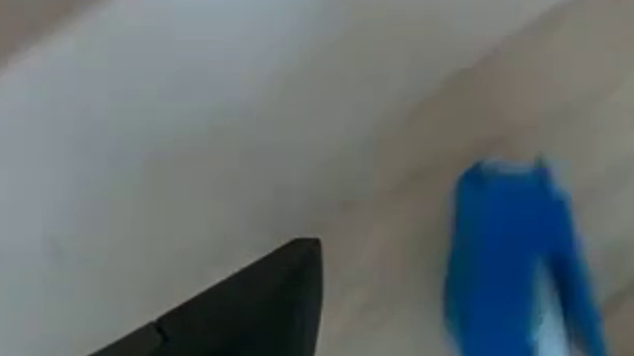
- what is distance of the surface at (276,114) to the camera
Use centimetres. No need to be exact.
- 12 centimeters
- what is distance of the surface at (181,282) to the camera
Use centimetres. No need to be exact.
- 12 centimeters
- what is distance of the surface at (305,44) to the camera
Use centimetres. No need to be exact.
- 12 centimeters
- what is distance of the surface at (305,315) to the camera
Use centimetres. No need to be exact.
- 10 centimeters
- what is distance of the surface at (129,150) to the camera
Use centimetres. No need to be exact.
- 12 centimeters
- what is distance of the surface at (512,303) to the camera
Use centimetres. No need to be exact.
- 11 centimeters
- What distance is the surface at (208,272) from the camera at in centimetres? No need to be exact.
- 12 centimeters
